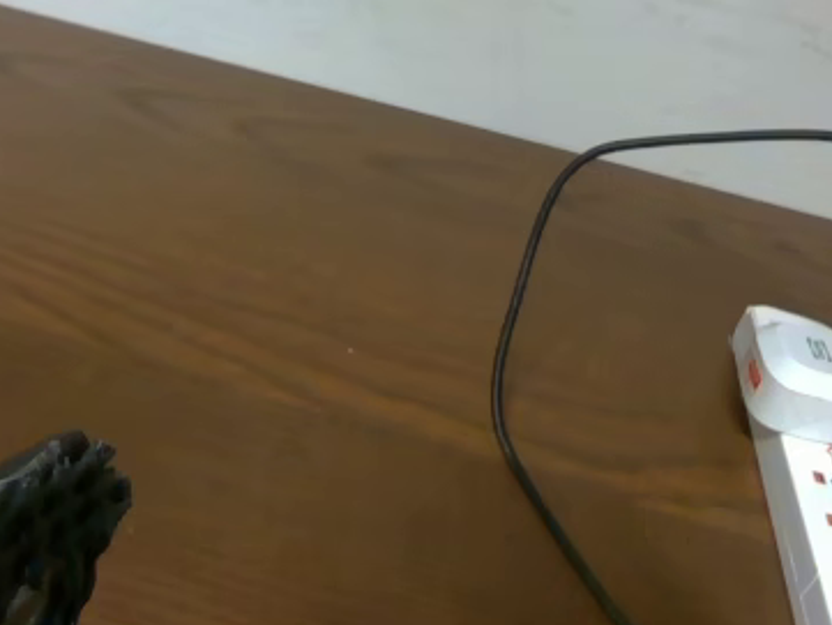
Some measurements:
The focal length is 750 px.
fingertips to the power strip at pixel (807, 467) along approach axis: 17.7 cm
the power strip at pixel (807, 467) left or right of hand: right
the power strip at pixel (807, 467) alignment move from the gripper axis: 14.9 cm to the right, 16.1 cm down
